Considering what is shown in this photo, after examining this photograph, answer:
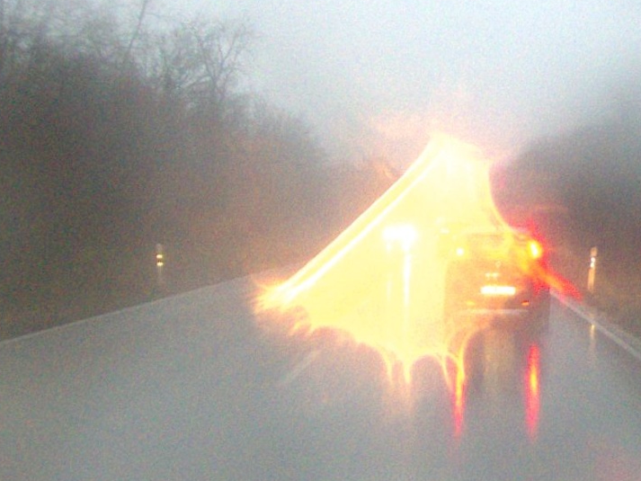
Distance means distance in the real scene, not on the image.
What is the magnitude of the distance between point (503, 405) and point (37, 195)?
18.4 m

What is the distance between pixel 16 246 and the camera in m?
34.5

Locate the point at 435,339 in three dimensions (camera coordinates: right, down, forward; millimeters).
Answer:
(1721, 1416, 21698)

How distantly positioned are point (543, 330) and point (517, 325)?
412 millimetres

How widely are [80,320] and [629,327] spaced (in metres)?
8.33

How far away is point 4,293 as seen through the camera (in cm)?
2873

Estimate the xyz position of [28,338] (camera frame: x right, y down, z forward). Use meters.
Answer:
(-3.71, 1.19, 19.21)

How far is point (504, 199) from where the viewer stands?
72.0ft

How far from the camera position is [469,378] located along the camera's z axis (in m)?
21.7

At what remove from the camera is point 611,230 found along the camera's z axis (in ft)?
102

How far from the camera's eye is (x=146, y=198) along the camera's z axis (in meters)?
45.2

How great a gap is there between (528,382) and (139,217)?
25.2 meters

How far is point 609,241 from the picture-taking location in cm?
3102

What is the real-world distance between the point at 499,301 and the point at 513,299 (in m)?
0.22

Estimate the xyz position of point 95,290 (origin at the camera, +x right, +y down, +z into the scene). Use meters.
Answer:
(-5.32, 1.14, 35.60)

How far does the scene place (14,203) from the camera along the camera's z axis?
115 ft

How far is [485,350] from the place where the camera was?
21.7m

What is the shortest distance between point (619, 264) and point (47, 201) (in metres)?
16.0
